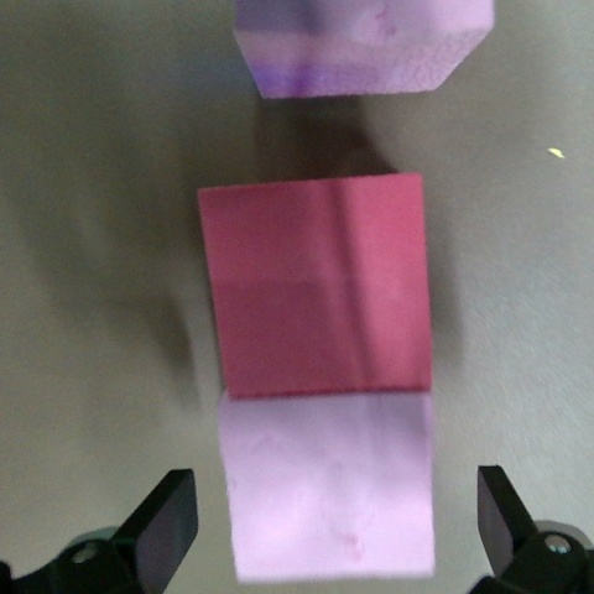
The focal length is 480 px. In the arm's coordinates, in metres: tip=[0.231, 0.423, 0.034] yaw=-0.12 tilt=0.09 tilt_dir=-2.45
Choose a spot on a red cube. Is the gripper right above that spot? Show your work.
Red cube: pixel (314, 284)
Where the gripper would land: (337, 473)
Gap right in the image ~ -0.002 m
Gap up in the image ~ 0.068 m
Image right, in the arm's axes = (cos(yaw), sin(yaw)) = (cos(-0.12), sin(-0.12)) = (0.993, -0.120)
Image up, in the arm's axes = (-sin(yaw), cos(yaw)) = (0.120, 0.993)
Move = gap right * image right + gap up * image up = -0.002 * (0.993, -0.120) + 0.068 * (0.120, 0.993) = (0.006, 0.068) m
New position = tip + move = (0.231, 0.423) + (0.006, 0.068) = (0.237, 0.491) m
Length of the move = sqrt(0.006**2 + 0.068**2) = 0.068 m
Lined up (within 0.02 m)? 0.068 >= 0.02, so no
